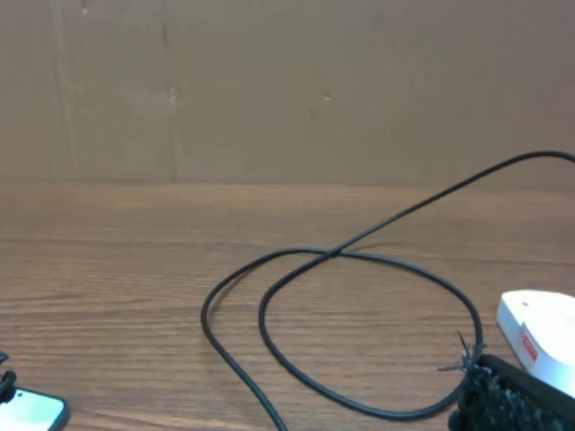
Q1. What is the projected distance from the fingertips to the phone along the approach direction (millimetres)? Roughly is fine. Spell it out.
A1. one hundred forty millimetres

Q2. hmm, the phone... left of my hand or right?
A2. left

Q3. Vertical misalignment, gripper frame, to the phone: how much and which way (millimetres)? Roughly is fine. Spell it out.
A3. down: one hundred seventy-nine millimetres

